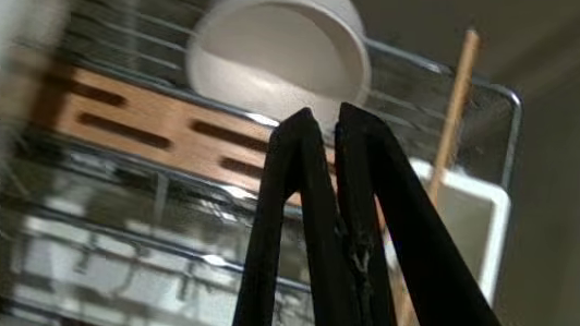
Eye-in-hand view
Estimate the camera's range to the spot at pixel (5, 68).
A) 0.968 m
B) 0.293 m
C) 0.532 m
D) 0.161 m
D)
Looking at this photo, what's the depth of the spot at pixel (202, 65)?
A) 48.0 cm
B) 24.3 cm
A)
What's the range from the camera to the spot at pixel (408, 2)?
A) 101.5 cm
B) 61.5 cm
B)
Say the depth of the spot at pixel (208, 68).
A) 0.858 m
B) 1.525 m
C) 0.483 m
C)
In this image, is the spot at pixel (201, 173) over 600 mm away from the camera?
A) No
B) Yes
A)
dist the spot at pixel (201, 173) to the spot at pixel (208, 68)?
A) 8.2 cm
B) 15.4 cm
A)
